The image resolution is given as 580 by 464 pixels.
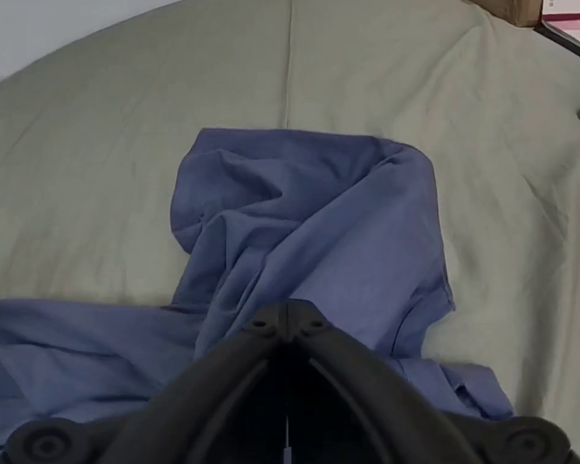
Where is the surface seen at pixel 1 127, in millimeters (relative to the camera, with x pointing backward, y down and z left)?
(-515, -177, 583)

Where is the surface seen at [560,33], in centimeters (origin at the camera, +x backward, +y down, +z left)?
(-36.2, -27.7, -42.4)

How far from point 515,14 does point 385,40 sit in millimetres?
242

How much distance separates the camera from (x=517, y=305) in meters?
0.198

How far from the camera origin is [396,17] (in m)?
0.455

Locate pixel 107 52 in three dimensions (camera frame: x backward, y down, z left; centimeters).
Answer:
(-60.8, -37.2, 40.0)

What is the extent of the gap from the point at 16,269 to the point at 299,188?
309 mm

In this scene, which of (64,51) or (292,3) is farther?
(64,51)

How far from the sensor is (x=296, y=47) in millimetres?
440

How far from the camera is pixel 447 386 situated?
0.167 metres

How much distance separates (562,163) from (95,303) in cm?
41.3

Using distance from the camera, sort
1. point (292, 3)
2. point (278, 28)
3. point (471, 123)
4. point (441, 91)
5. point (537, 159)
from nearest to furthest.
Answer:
point (537, 159) → point (471, 123) → point (441, 91) → point (278, 28) → point (292, 3)

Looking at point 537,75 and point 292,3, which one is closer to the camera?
point 537,75

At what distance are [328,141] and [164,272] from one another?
16.9cm

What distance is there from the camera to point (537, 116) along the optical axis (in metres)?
0.285

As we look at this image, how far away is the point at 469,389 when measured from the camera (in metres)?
0.166

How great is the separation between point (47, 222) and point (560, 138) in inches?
21.47

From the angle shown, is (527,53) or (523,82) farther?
(527,53)

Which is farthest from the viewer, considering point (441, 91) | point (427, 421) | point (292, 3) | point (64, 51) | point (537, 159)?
point (64, 51)

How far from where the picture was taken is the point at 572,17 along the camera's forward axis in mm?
375

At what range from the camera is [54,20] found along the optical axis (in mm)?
702

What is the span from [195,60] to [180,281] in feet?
1.268

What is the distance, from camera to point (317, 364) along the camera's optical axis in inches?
3.23
